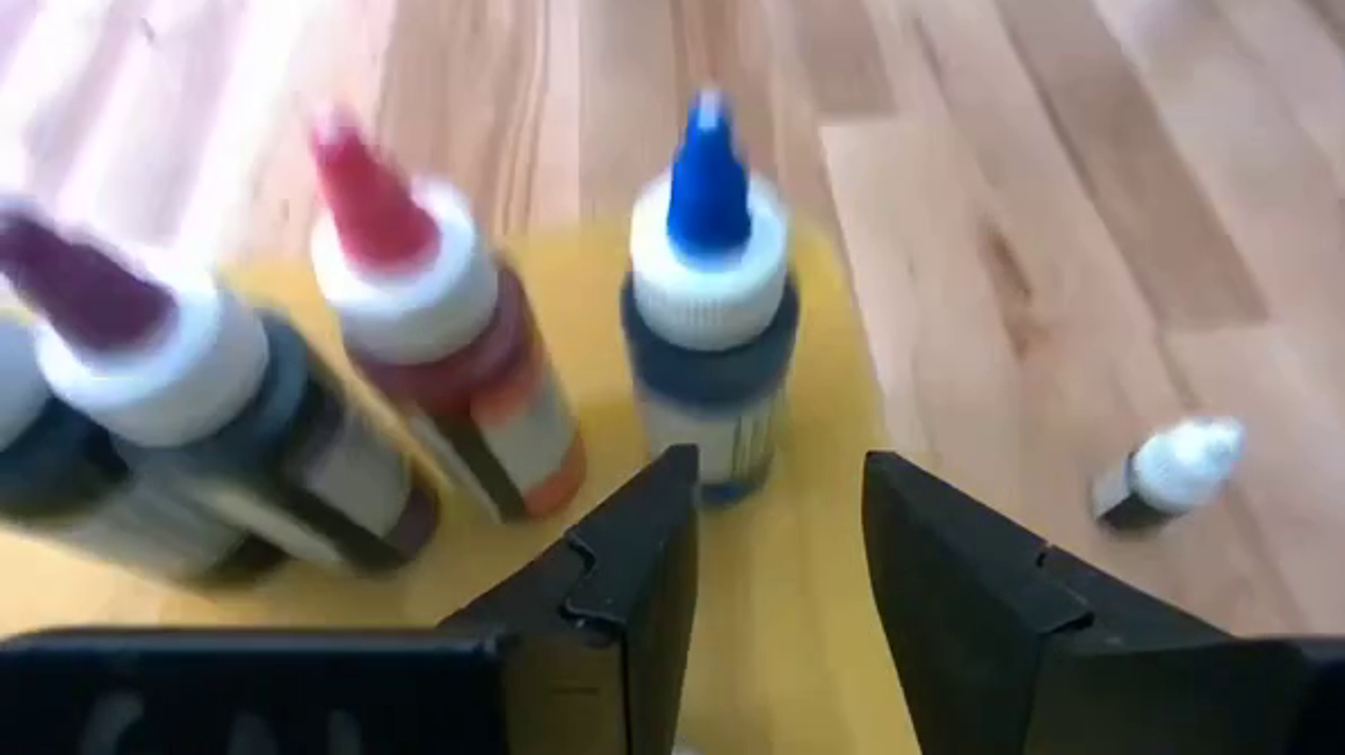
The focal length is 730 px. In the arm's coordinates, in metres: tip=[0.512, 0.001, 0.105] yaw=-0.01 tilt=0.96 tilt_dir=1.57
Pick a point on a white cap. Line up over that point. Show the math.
White cap: pixel (1183, 464)
Spot straight below the gripper: (778, 641)
Gap right in the picture: about 0.093 m
Gap up in the picture: about 0.028 m
Picture right, in the arm's axes = (cos(yaw), sin(yaw)) = (cos(-0.01), sin(-0.01)) = (1.000, -0.010)
Picture up, in the arm's axes = (-sin(yaw), cos(yaw)) = (0.010, 1.000)
Move = gap right * picture right + gap up * picture up = 0.093 * (1.000, -0.010) + 0.028 * (0.010, 1.000) = (0.093, 0.027) m
Target = tip + move = (0.512, 0.001) + (0.093, 0.027) = (0.605, 0.028) m
Length of the move = sqrt(0.093^2 + 0.027^2) = 0.097 m
Already lined up (within 0.02 m)? 0.097 >= 0.02, so no
